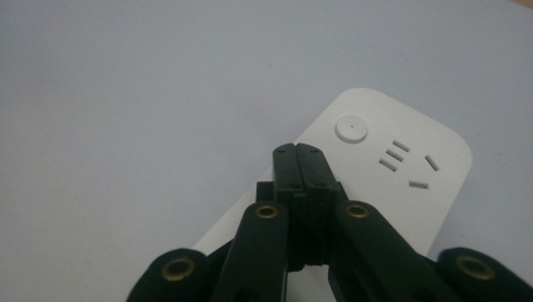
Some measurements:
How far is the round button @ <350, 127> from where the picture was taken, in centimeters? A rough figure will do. The round button @ <350, 127> sits about 12 cm away.
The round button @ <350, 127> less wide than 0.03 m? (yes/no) yes
